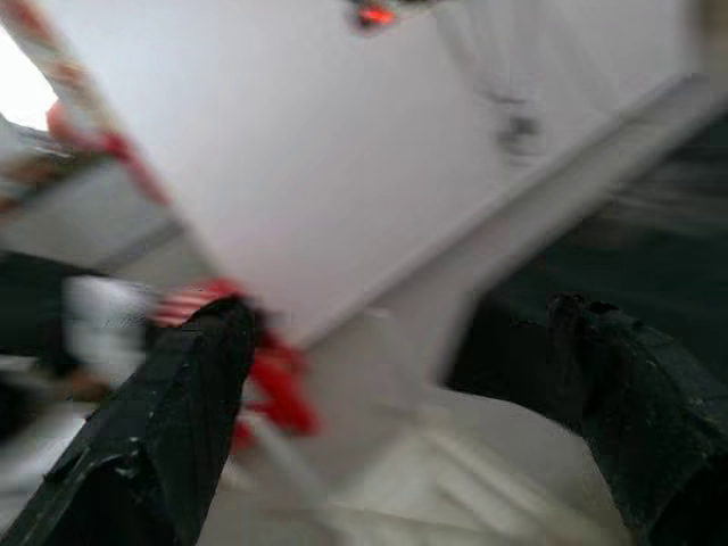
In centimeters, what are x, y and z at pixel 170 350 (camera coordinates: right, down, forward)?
(-3.2, 1.3, 7.8)

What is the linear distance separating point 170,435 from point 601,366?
74 mm

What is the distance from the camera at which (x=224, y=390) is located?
8.4 centimetres

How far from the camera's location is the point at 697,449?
62 millimetres

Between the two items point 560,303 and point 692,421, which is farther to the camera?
point 560,303

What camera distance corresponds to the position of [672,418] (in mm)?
66

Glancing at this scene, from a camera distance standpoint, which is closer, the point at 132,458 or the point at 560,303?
the point at 132,458

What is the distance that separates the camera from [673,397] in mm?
66

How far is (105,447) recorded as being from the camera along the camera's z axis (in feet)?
0.20

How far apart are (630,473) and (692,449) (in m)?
0.02

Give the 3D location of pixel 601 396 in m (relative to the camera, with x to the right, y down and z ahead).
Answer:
(0.044, 0.023, 0.085)

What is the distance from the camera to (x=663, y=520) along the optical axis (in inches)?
2.66

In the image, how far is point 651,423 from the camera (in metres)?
0.07

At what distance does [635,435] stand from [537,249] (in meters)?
0.44

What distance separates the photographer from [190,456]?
7.0 centimetres

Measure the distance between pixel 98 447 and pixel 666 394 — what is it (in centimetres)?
7.9

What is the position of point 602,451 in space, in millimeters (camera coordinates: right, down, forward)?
(44, 33, 85)

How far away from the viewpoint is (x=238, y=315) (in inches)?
3.76
